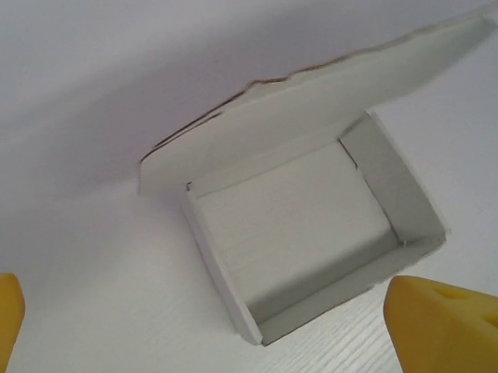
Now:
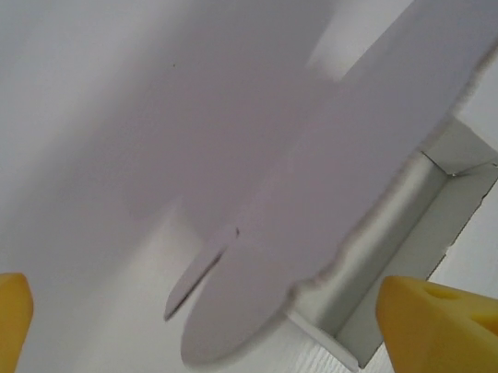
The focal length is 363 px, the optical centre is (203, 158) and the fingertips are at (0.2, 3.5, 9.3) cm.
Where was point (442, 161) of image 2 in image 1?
[398, 227]
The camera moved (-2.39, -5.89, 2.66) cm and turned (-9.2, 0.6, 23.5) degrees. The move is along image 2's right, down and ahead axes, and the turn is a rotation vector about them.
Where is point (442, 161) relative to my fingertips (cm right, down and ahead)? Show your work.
Same point in image 1: (398, 227)
Lens distortion: small
Without the rotation = (398, 227) rotated by (9.2, -0.6, -23.5) degrees = (393, 88)
Parallax in y = 88 - 161 = -73 px
Pixels from centre = 88 - 158 = -70 px
Depth = (focal length · move down - pixels from centre · move ahead) / parallax = (363 · (-5.89) - (-70) · 2.66) / (-73) = (-2138.07 - (-186.2)) / (-73) = -1951.87 / (-73) = 26.7 cm
Right of the camera ≈ 17.8 cm
Down from the camera ≈ 0.2 cm
Offset = (right, down, depth) - fingertips = (17.8, 0.2, 26.7) - (0.2, 3.5, 9.3) = (17.6, -3.3, 17.4) cm
If I closed now, would that point be between the fingertips? no
